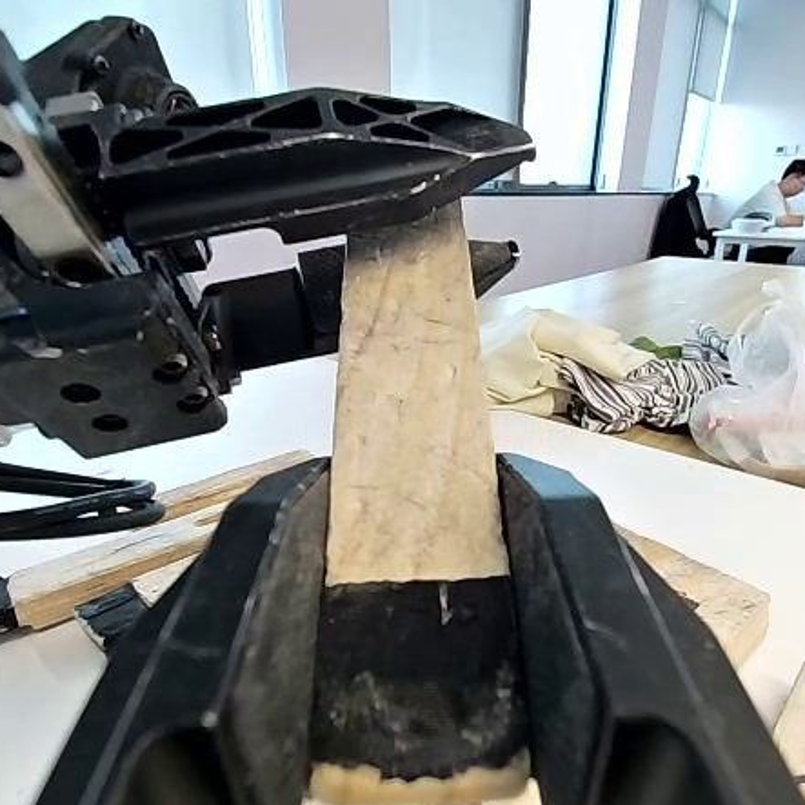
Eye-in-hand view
Edge to edge, the black foot cap spans 0.028 meters.
